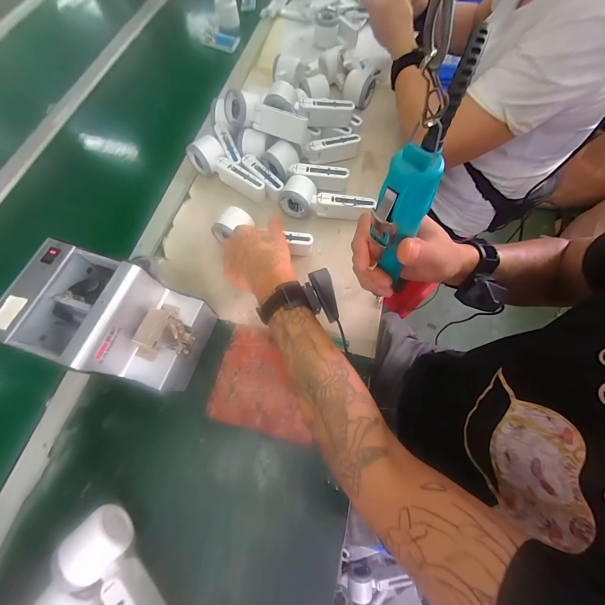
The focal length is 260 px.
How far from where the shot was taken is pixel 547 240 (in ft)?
1.196

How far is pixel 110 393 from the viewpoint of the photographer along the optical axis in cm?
37.7

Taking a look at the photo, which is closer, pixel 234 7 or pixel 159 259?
pixel 159 259

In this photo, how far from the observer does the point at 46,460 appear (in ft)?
1.143

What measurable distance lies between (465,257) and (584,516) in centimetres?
22.3

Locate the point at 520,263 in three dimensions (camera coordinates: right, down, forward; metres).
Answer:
(0.278, -0.049, 0.338)

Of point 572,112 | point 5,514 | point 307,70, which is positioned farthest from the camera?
point 307,70

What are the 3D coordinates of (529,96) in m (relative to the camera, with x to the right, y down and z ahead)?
(0.331, -0.301, 0.386)

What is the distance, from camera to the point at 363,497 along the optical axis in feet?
0.731

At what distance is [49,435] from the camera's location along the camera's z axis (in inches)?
14.29

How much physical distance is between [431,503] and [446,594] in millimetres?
47

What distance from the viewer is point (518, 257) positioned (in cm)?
33.9

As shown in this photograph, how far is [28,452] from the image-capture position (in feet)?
1.173

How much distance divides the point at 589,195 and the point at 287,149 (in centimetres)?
144.8

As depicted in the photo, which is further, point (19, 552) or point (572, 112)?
point (572, 112)

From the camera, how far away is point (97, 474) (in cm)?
34.9

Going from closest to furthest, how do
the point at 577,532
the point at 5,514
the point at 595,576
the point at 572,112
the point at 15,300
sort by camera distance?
the point at 577,532 < the point at 595,576 < the point at 15,300 < the point at 5,514 < the point at 572,112

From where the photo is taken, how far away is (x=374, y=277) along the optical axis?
261 millimetres

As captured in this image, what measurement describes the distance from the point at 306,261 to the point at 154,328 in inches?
10.10

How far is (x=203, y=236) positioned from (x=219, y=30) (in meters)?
0.608

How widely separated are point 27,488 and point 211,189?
0.515 metres

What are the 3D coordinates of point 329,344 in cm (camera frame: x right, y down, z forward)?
(3.1, 4.8, 30.1)

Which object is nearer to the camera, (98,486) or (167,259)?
(98,486)
